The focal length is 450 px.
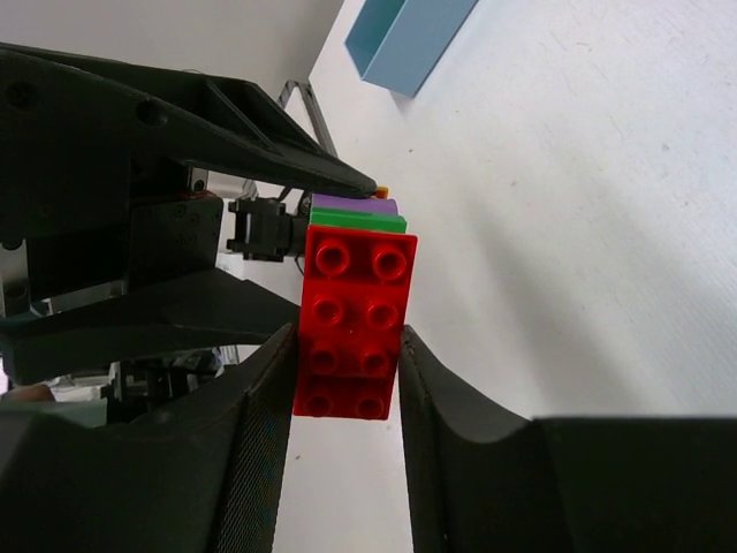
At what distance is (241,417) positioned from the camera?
0.08 m

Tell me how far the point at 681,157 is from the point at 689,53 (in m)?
0.07

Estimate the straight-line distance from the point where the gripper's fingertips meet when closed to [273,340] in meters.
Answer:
0.03

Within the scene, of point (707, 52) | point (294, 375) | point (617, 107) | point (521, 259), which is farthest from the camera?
point (521, 259)

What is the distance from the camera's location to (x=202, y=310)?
19.5cm

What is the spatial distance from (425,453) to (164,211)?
168mm

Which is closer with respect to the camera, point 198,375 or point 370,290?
point 370,290

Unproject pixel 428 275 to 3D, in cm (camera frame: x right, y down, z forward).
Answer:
(6.5, -0.8, 48.8)

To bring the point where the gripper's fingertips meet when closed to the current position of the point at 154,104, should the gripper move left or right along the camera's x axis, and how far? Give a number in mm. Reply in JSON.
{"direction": "left", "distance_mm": 61}

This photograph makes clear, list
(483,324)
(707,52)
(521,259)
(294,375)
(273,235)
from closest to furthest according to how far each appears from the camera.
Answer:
(294,375) → (707,52) → (521,259) → (483,324) → (273,235)

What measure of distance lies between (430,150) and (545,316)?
22.6cm

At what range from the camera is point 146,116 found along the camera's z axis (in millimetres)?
143

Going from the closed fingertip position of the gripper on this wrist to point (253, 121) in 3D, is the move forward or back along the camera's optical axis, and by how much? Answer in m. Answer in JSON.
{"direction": "forward", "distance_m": 0.034}

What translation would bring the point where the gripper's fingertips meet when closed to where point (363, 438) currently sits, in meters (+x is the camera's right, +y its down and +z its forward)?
(-0.001, 0.180, 0.421)

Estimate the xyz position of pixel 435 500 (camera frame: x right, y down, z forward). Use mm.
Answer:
(10, 31, 64)

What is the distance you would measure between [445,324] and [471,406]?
387 mm

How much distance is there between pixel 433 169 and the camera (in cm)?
48.8

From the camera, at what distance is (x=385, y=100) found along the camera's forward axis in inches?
22.35

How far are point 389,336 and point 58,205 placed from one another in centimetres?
12.4

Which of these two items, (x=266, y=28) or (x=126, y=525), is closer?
(x=126, y=525)

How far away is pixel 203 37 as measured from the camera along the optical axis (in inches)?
27.84

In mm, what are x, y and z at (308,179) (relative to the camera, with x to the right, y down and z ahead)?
(-22, -37, 162)

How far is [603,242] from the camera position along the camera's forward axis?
0.33 metres

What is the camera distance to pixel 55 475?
0.123 feet

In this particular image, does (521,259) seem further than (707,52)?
Yes

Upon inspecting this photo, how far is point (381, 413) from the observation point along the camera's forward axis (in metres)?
0.14

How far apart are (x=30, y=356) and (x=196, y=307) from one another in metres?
0.06
